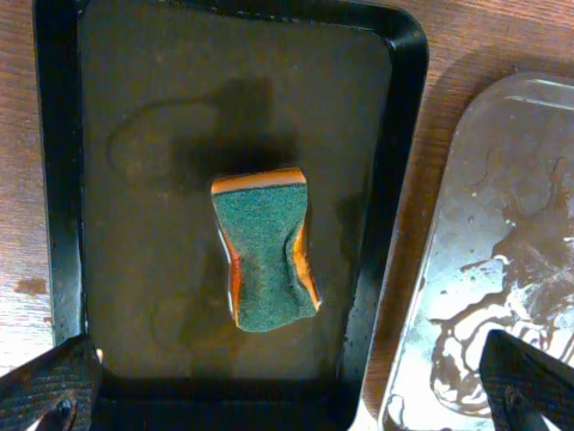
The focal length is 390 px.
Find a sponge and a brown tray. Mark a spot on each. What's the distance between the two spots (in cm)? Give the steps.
Sponge: at (266, 250), depth ≈ 22.8 cm
Brown tray: at (531, 216), depth ≈ 28.3 cm
Gap in the image plane ≈ 19.2 cm
Depth gap = 28.3 - 22.8 = 5.5 cm
Straight-line distance = √(gap in the image plane² + depth gap²) = √(19.2² + 5.5²) = 20.0 cm
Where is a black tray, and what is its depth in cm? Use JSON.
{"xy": [54, 180], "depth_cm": 20.3}
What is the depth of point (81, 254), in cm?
24.2
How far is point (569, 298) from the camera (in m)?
0.309
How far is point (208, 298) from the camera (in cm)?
26.5
